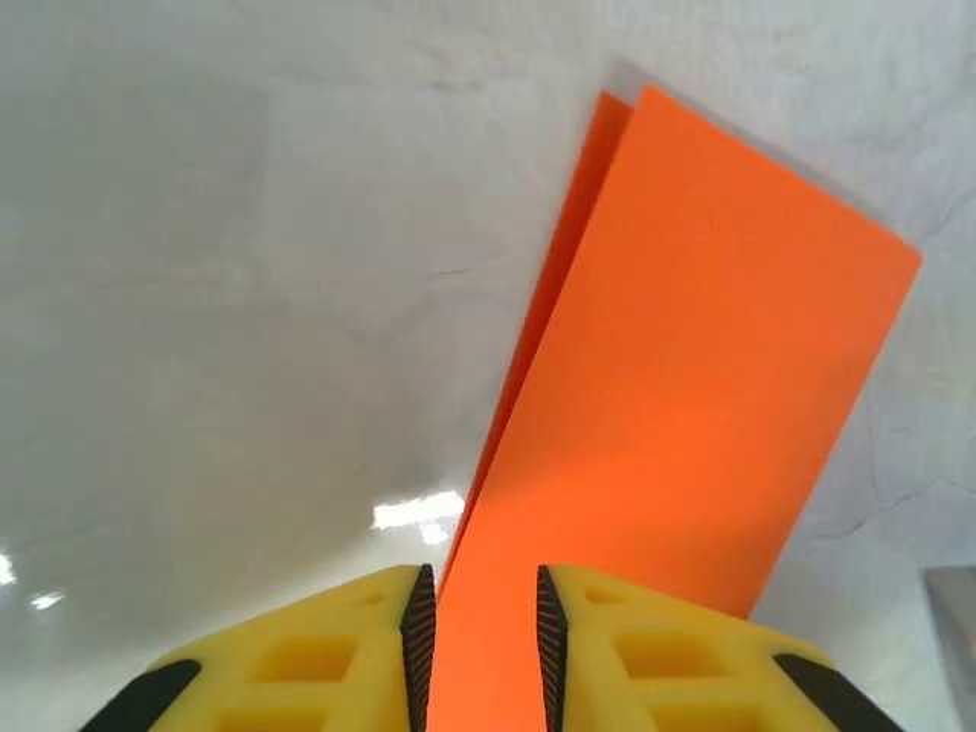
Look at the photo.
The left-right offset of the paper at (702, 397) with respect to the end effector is 4.8 cm right.
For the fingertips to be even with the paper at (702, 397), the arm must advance 4.6 cm.
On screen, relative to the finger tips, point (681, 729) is lower.
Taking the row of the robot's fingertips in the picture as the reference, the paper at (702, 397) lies above it.
